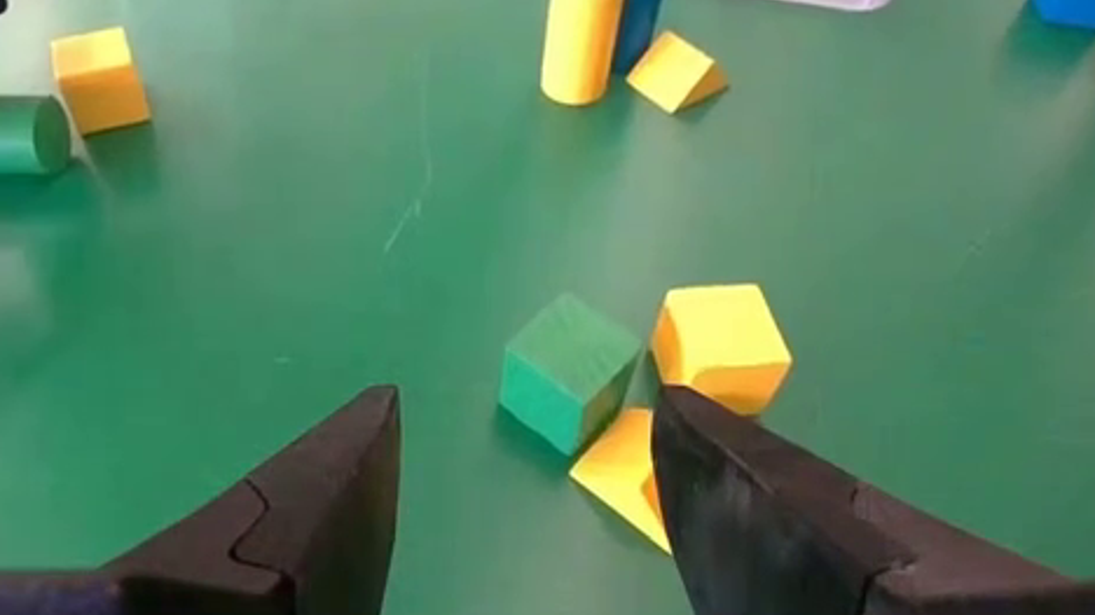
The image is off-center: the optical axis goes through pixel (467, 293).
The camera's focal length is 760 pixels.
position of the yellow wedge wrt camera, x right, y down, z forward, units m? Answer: (0.045, 0.053, 0.218)
